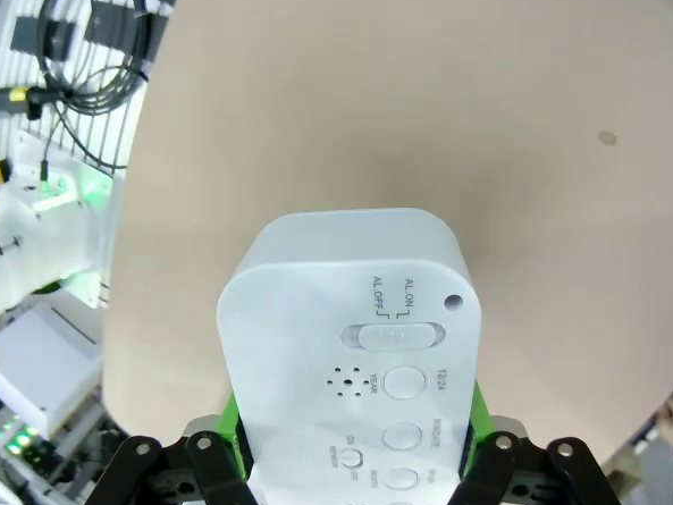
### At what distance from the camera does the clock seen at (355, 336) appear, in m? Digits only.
0.095

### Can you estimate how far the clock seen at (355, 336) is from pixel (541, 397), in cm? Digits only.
34.1

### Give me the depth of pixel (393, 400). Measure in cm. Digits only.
10.0

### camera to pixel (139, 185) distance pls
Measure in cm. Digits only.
35.4

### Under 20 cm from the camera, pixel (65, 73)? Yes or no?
no

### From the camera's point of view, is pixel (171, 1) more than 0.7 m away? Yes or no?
no

